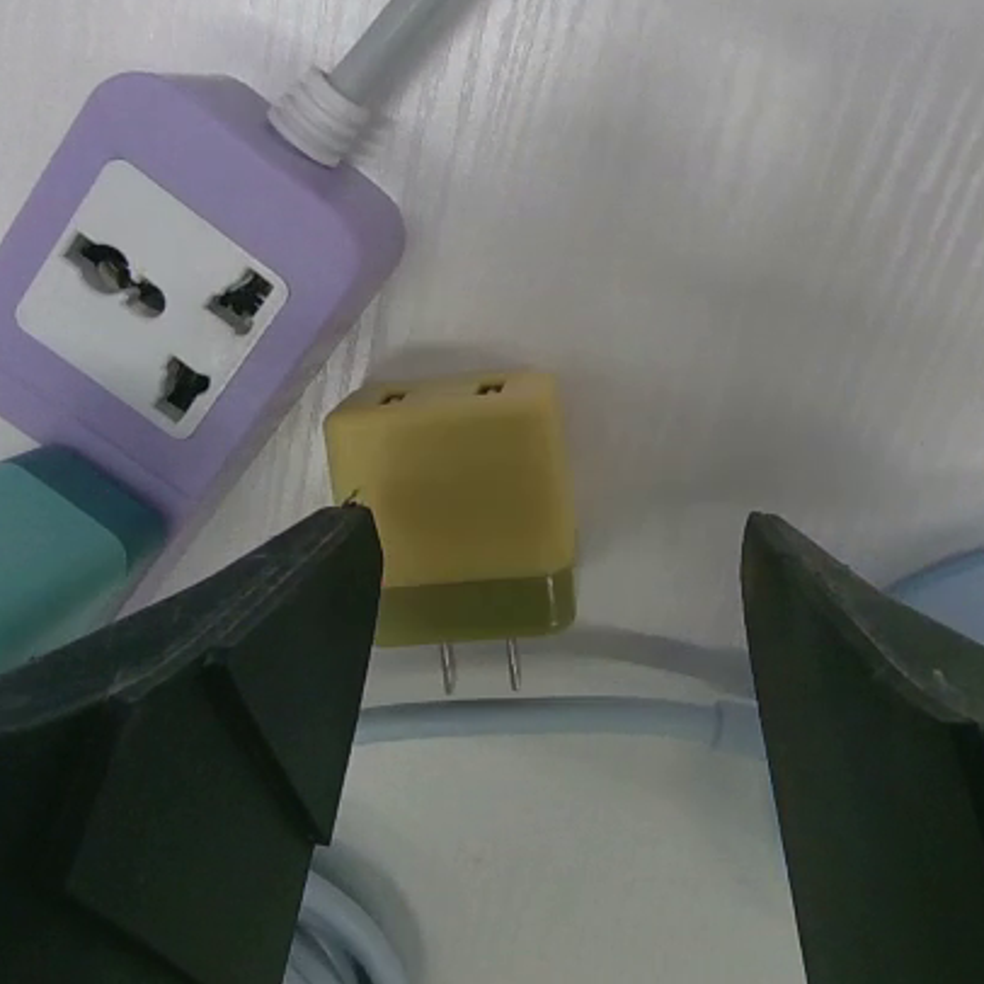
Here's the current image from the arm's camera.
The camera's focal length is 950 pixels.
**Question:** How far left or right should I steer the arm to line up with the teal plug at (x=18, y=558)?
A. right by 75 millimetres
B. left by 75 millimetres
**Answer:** B

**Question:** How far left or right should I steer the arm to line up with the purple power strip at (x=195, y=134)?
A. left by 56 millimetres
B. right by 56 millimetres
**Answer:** A

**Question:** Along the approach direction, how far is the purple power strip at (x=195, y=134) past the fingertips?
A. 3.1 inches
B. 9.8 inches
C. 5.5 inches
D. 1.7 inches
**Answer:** D

